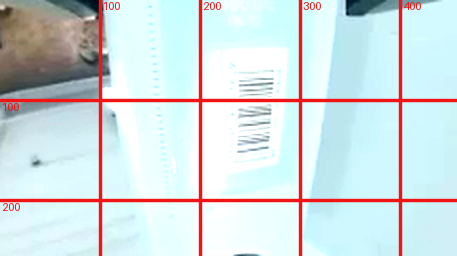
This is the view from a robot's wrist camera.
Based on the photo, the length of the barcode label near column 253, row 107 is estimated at 3.3 cm.
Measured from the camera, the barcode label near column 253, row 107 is 7.6 cm away.
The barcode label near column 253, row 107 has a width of 1.5 cm.
